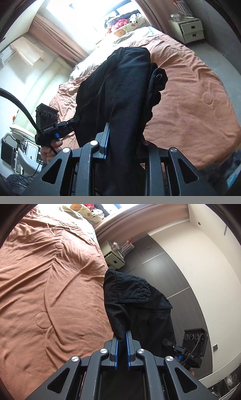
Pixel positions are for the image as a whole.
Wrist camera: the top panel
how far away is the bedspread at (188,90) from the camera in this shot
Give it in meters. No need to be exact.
Around 0.25 m.
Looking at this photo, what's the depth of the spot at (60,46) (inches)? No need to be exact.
I'd say 44 in.
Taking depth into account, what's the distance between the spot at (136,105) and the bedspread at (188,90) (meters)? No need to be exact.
~0.26 m
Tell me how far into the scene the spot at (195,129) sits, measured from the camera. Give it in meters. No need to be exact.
It's 0.17 m away.
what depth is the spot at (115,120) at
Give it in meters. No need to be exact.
Looks like 0.10 m.
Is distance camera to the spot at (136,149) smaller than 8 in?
Yes
